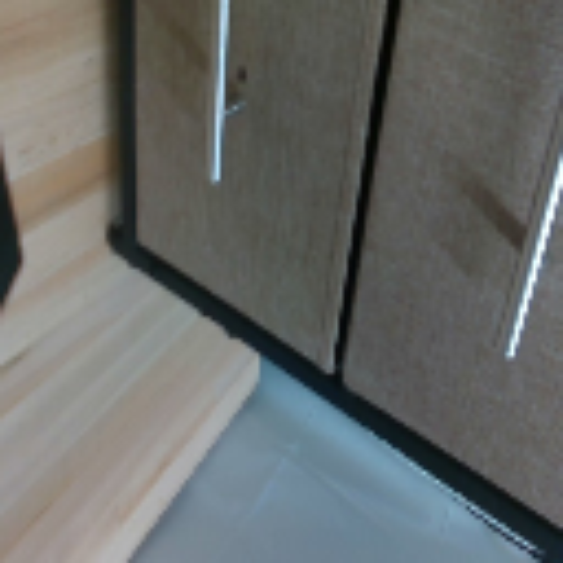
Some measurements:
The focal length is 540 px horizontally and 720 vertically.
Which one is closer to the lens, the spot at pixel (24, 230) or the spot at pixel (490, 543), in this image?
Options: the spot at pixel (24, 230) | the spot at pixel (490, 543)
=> the spot at pixel (24, 230)
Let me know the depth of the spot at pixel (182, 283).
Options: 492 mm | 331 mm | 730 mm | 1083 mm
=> 492 mm
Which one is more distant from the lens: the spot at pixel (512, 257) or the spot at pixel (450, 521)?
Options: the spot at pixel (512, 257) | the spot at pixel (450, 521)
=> the spot at pixel (450, 521)
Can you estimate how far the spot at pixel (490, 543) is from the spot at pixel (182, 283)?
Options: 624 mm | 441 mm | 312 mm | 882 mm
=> 624 mm
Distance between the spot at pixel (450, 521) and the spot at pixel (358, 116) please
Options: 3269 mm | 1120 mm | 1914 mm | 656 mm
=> 656 mm
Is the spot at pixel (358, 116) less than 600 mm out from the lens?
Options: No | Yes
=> Yes
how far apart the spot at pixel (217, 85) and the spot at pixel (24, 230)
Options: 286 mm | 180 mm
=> 180 mm
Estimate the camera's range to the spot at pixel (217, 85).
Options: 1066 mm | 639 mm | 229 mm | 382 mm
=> 382 mm
